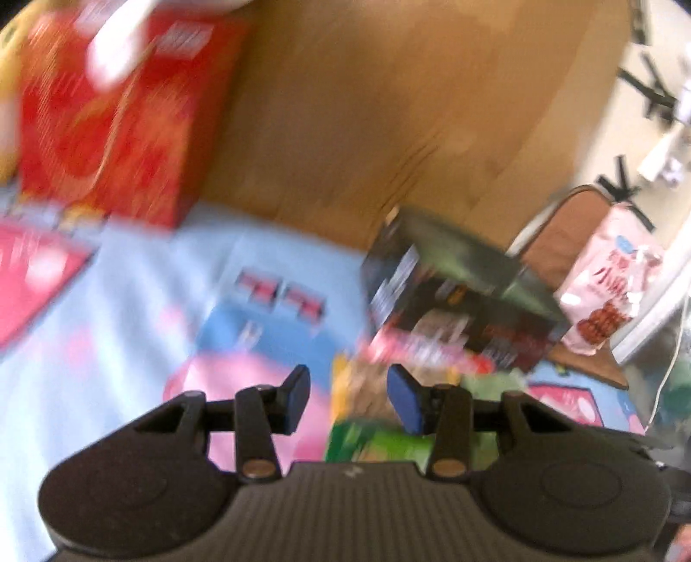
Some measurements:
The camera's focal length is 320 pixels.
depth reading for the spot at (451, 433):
70mm
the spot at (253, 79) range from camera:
263mm
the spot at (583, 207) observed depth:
370mm
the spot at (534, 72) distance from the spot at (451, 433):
376mm
